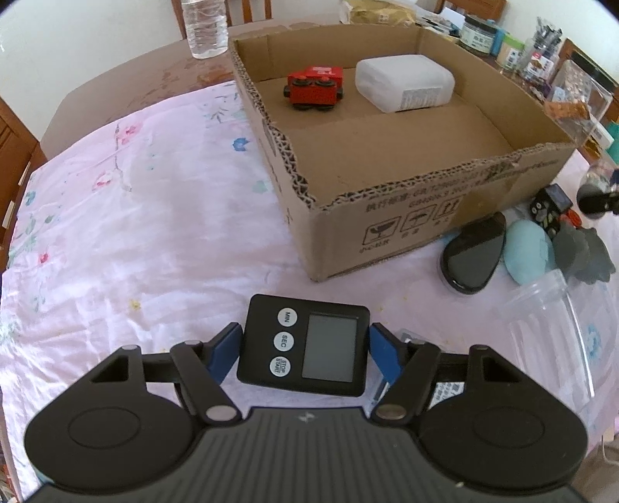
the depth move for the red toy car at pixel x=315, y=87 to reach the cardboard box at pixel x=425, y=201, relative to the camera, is closer
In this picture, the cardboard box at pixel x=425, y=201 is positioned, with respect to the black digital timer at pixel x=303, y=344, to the right.
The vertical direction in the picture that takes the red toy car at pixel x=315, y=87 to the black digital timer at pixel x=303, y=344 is down.
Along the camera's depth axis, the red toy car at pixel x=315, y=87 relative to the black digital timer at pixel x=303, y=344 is farther.
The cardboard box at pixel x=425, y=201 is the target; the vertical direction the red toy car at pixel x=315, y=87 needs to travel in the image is down.
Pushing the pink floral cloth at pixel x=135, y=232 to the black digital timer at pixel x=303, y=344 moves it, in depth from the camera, closer
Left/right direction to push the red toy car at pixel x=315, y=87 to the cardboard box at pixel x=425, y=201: right.
